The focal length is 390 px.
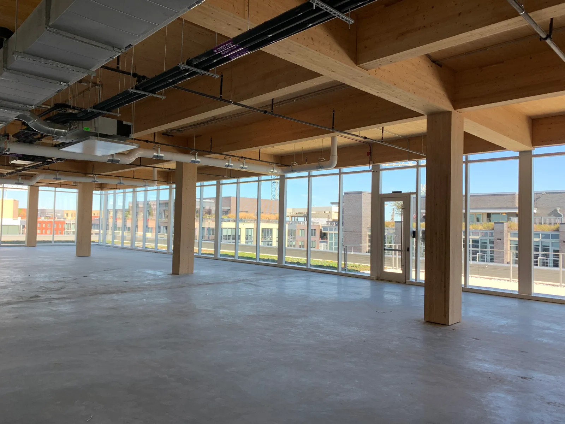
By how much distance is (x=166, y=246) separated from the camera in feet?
69.5

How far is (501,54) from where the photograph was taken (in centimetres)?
598

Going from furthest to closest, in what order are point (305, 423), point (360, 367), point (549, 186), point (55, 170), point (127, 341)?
point (55, 170) → point (549, 186) → point (127, 341) → point (360, 367) → point (305, 423)

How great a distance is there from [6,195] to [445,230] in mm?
24534

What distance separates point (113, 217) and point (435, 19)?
989 inches

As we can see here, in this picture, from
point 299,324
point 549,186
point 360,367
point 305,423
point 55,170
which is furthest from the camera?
point 55,170

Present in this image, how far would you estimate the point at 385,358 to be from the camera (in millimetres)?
4734

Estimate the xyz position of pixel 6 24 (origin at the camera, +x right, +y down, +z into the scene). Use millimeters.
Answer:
(-3629, -2465, 5098)

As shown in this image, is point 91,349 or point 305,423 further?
point 91,349

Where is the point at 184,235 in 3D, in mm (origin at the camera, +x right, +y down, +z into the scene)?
(-3008, 721, 11914)

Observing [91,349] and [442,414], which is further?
[91,349]

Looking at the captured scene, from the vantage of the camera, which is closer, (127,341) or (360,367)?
(360,367)

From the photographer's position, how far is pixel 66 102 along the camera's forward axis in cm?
809

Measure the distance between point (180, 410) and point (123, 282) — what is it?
7.61 metres

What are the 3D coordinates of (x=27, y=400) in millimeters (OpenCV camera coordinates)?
(-2197, 1625, 3348)

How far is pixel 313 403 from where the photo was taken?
3.44 m

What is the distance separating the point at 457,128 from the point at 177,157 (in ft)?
23.8

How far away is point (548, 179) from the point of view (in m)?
9.34

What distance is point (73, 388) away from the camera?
11.9 feet

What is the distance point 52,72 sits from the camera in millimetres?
3996

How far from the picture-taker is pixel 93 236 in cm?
2820

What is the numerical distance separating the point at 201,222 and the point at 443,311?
1458 cm

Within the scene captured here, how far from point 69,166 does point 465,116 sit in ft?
51.8
